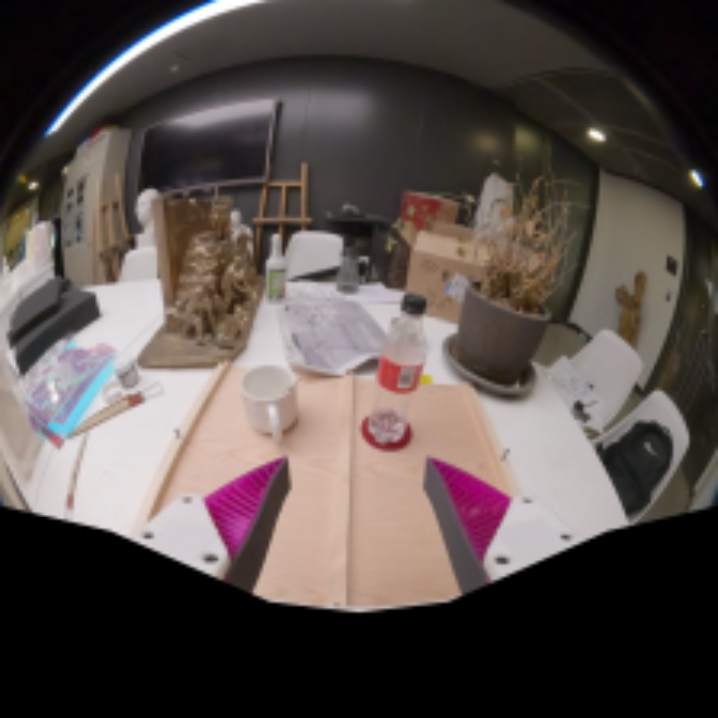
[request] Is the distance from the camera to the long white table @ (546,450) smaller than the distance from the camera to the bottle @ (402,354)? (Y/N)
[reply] N.
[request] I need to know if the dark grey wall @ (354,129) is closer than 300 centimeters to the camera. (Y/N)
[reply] Y.
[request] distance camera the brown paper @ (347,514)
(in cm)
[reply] 32.3 centimeters from the camera.
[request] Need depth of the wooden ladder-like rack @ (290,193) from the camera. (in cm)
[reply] It's about 206.0 centimeters away.
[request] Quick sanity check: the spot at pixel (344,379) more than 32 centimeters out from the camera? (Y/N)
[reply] Y.
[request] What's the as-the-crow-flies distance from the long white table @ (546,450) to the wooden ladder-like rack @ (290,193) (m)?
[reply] 2.470 meters
